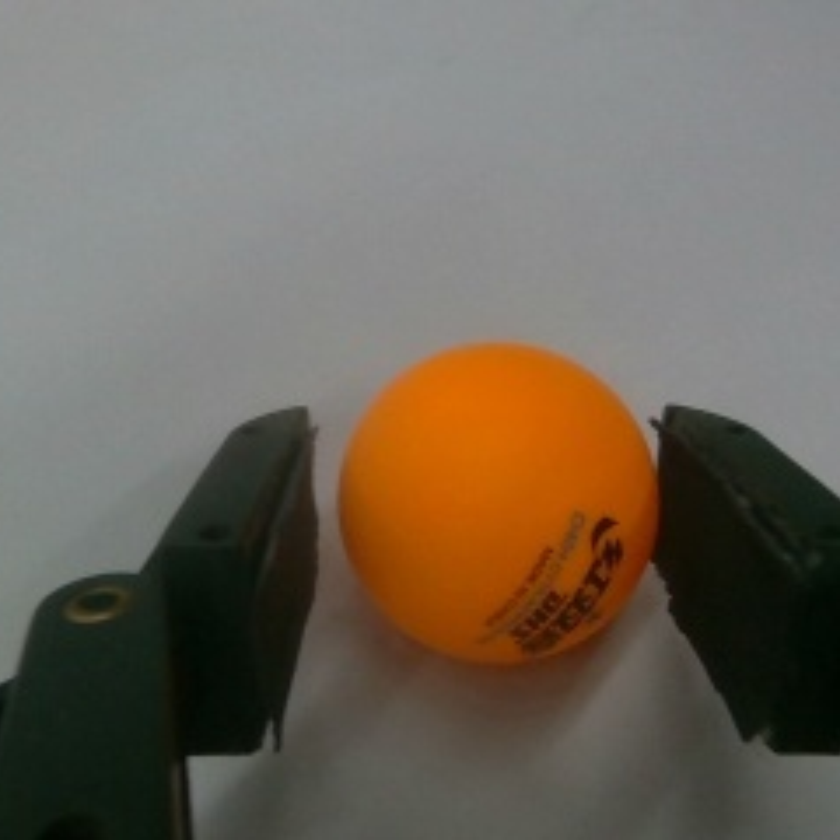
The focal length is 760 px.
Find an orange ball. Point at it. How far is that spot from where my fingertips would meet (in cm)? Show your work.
Where the fingertips would meet: at (474, 470), depth ≈ 11.4 cm
Orange ball: at (498, 474), depth ≈ 7.5 cm
Forward = object depth − fingertip depth = 7.5 − 11.4 = -3.9 cm
Right of the fingertips ≈ -0.1 cm
Down from the fingertips ≈ -0.2 cm
Distance = √(forward² + right² + down²) = √((-3.9)² + (-0.1)² + (-0.2)²) = 3.9 cm
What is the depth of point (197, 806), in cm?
9.4
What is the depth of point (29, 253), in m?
0.14
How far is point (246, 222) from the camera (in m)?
0.15
